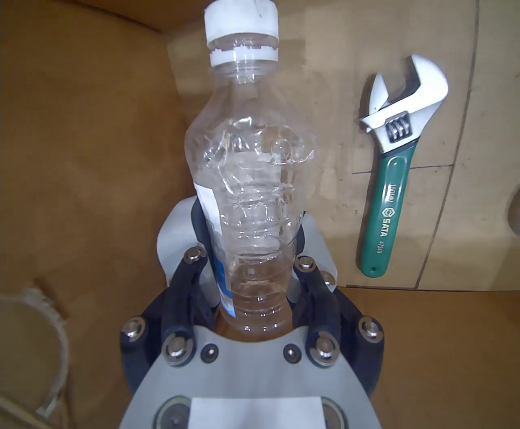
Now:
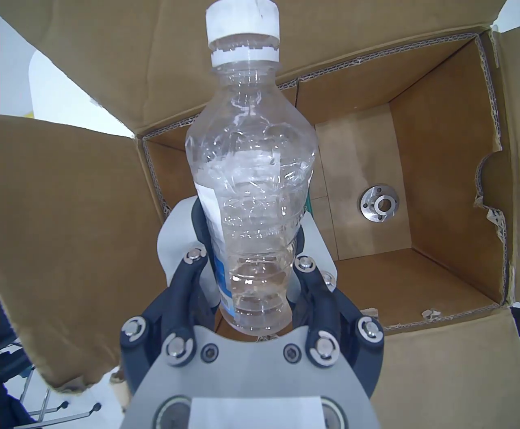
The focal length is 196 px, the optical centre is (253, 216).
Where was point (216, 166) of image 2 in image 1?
moved
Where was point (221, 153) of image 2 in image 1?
moved
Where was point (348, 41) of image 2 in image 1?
out of view
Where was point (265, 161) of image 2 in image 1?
moved
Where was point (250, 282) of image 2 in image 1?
moved
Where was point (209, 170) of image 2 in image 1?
moved
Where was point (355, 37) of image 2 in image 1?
out of view
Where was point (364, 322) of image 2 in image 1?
on the gripper
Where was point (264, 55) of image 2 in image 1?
moved
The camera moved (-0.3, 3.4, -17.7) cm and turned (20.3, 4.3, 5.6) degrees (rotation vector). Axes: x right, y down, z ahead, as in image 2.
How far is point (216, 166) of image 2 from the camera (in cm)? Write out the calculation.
Same point in image 1: it moved, so can't triangulate
Depth by eye ~ 8.1 cm
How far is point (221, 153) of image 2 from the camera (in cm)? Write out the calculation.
Same point in image 1: it moved, so can't triangulate
Depth by eye ~ 8.0 cm
